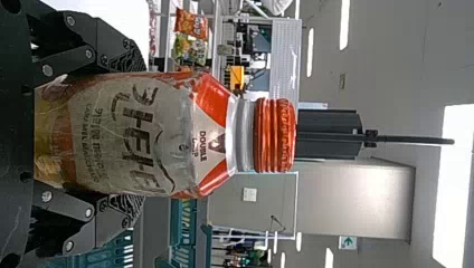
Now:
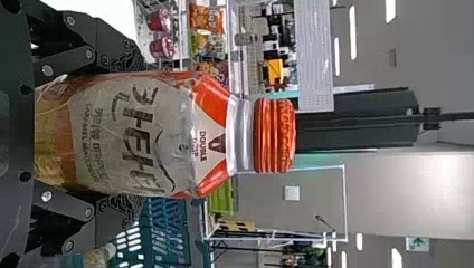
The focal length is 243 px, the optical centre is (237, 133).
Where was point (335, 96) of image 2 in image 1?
[299, 111]
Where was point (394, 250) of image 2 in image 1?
[327, 249]
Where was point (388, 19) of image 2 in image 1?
[341, 47]
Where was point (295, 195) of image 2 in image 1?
[253, 197]
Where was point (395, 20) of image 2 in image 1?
[347, 49]
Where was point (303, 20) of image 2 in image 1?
[279, 42]
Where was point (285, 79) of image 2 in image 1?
[244, 86]
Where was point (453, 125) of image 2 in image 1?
[385, 145]
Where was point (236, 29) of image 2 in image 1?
[219, 39]
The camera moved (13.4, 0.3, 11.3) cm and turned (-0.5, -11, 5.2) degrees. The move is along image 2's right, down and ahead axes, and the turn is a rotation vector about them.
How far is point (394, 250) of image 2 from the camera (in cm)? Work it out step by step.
Same point in image 1: (327, 249)
Lens distortion: small
With the camera's turn undone = (327, 249) rotated by (0.5, 11, -5.2) degrees = (396, 246)
Disparity in y = 246 − 250 = -4 px, too small to triangulate
Depth by eye ≈ 351.8 cm
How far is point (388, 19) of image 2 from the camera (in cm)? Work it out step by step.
Same point in image 1: (341, 47)
Lens distortion: small
With the camera's turn undone = (341, 47) rotated by (0.5, 11, -5.2) degrees = (393, 23)
Disparity in x = 393 − 388 = 5 px, too small to triangulate
Depth by eye ≈ 370.2 cm
